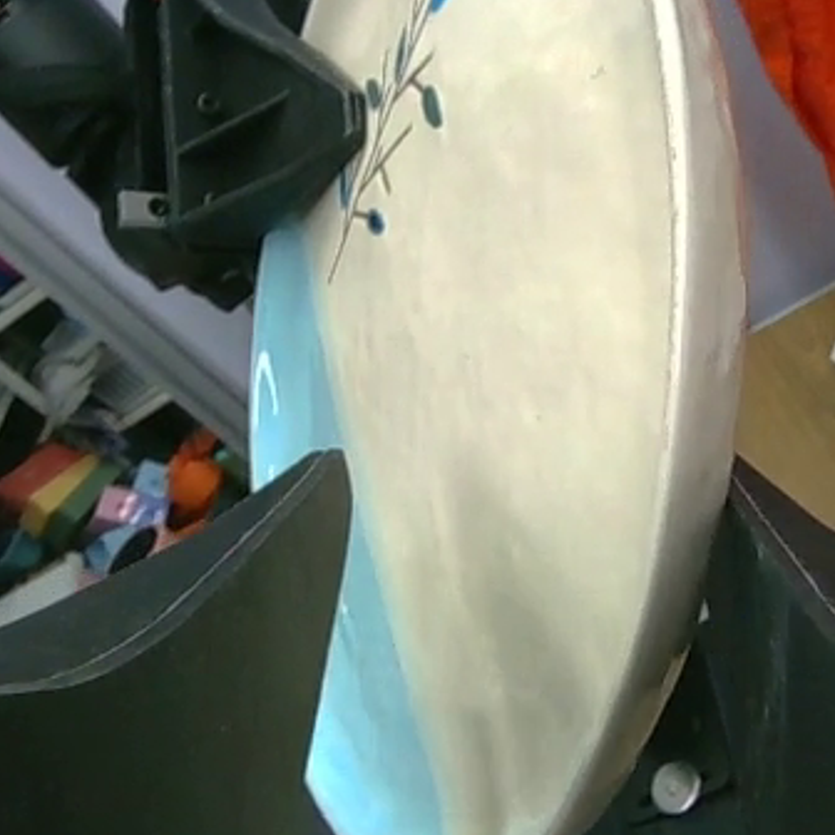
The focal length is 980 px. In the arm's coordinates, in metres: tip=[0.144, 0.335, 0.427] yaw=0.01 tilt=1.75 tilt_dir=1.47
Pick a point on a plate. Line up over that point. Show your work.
Plate: at (498, 316)
Going straight down, the gripper lands at: (534, 487)
Offset right in the image: about 0.001 m
Offset up in the image: about 0.028 m
Image right, in the arm's axes = (cos(yaw), sin(yaw)) = (cos(0.01), sin(0.01)) = (1.000, 0.010)
Image up, in the arm's axes = (-sin(yaw), cos(yaw)) = (-0.010, 1.000)
Move = offset right * image right + offset up * image up = 0.001 * (1.000, 0.010) + 0.028 * (-0.010, 1.000) = (0.001, 0.028) m
New position = tip + move = (0.144, 0.335) + (0.001, 0.028) = (0.145, 0.363) m
Length of the move = sqrt(0.001^2 + 0.028^2) = 0.028 m
Lined up before the move (within 0.02 m)? 0.028 >= 0.02, so no
